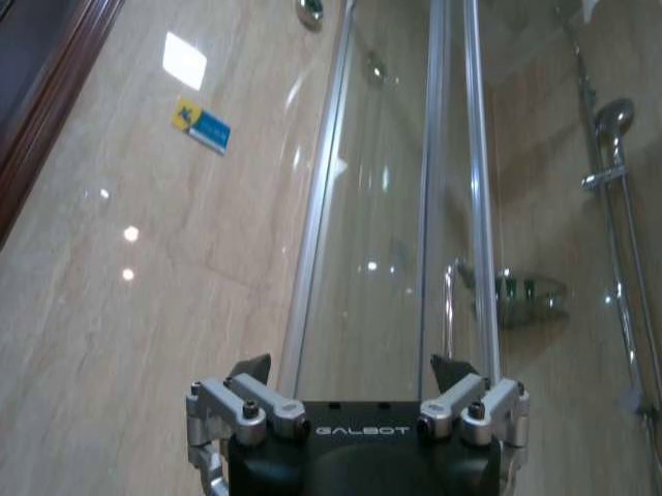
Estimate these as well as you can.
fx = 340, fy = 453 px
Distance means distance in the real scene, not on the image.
Tell me how far it is between pixel (x=266, y=186) and pixel (x=316, y=220).
Answer:
About 13.5 cm
Say which is more distant from the camera: pixel (x=134, y=462) or pixel (x=303, y=22).
Answer:
Pixel (x=303, y=22)
When you look at this picture and think about how far things are from the camera, which would you say is nearer, pixel (x=266, y=186) or pixel (x=543, y=140)?
Answer:
Pixel (x=266, y=186)
Of pixel (x=571, y=405) and pixel (x=173, y=35), which one is farther from the camera?
Answer:
Pixel (x=571, y=405)
